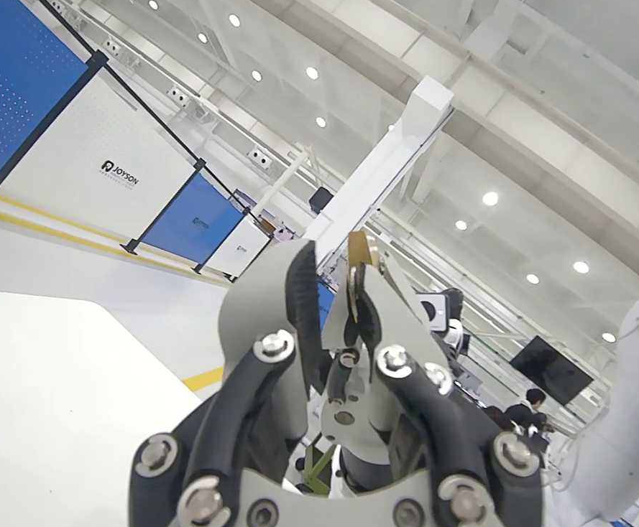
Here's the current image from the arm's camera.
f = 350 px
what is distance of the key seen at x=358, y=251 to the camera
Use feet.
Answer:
0.5
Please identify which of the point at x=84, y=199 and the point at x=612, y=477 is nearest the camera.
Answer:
point at x=612, y=477
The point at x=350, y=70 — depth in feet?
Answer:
20.2
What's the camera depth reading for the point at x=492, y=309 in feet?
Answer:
22.0
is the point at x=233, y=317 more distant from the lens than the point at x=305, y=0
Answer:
nope
